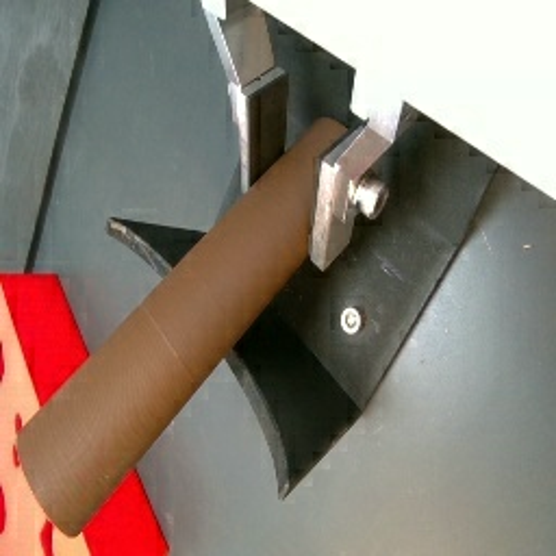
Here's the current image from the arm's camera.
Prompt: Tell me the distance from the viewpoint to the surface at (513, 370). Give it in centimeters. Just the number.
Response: 13.5

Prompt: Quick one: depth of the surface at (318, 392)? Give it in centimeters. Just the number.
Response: 15.3

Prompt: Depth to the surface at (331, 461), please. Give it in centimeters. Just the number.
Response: 17.8

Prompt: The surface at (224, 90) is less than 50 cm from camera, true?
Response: yes

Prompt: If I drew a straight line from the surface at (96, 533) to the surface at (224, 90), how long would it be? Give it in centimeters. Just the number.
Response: 23.6

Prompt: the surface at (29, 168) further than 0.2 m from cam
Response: yes

